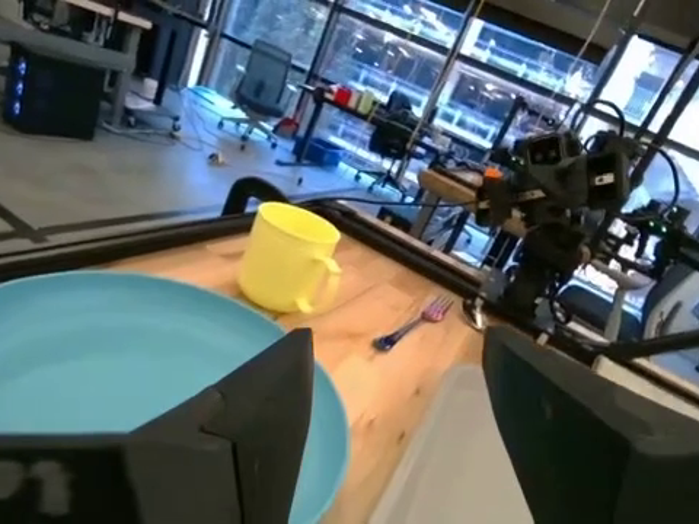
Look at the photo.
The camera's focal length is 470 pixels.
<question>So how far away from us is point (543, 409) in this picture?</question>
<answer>The depth is 0.08 m.</answer>
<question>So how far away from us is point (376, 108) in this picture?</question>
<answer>The depth is 4.38 m.</answer>
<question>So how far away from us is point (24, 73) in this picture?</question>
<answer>The depth is 2.99 m.</answer>
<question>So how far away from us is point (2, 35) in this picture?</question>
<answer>The depth is 2.98 m.</answer>
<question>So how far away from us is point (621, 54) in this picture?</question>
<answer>The depth is 3.89 m.</answer>
